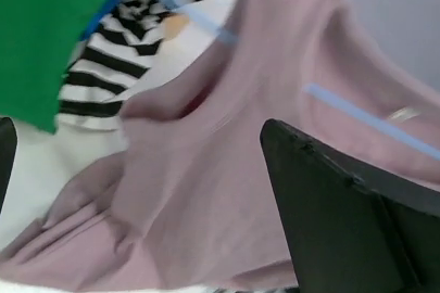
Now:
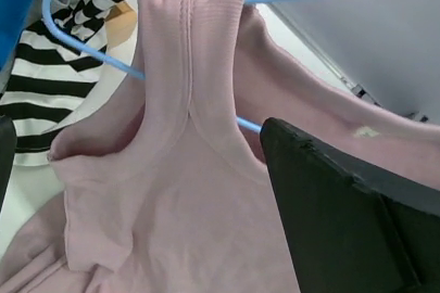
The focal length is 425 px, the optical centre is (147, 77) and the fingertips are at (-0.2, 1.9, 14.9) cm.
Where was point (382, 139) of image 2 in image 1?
[418, 121]
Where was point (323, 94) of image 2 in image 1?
[377, 75]
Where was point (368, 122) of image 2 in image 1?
[412, 104]
